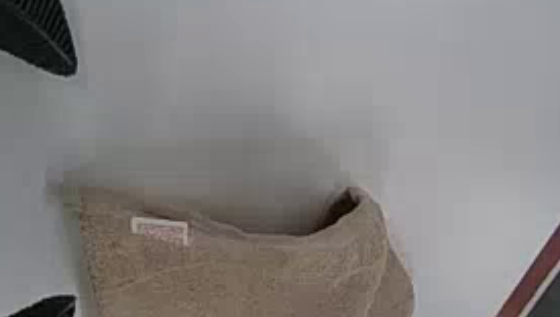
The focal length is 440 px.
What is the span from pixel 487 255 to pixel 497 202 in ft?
0.225

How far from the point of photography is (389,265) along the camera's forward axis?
1.156ft

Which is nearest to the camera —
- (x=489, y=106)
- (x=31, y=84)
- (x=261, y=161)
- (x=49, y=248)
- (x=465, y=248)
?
(x=31, y=84)

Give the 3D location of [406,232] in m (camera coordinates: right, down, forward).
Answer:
(0.101, 0.060, 0.360)

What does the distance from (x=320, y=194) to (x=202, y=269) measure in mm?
91

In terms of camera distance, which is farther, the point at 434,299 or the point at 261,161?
the point at 434,299

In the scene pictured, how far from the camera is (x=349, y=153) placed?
28.9 cm

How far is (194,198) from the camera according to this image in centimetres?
24.7

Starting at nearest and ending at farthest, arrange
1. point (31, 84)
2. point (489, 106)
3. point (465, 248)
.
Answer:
point (31, 84) → point (489, 106) → point (465, 248)

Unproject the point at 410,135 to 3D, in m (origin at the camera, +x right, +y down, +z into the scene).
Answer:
(0.088, -0.015, 0.308)

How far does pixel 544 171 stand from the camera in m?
0.416

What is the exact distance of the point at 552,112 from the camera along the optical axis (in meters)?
0.377

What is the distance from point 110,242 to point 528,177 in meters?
0.363

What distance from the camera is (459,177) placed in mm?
358

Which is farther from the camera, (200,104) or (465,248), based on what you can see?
(465,248)

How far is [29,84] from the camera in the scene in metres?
0.181

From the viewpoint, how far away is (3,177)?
19.2cm

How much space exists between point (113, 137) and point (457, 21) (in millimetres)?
214

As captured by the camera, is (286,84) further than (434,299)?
No

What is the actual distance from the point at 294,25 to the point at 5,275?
7.68 inches

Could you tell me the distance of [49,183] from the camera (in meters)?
0.204

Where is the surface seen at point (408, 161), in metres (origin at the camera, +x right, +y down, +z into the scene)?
(0.090, 0.003, 0.320)

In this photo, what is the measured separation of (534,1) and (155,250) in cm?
28.9
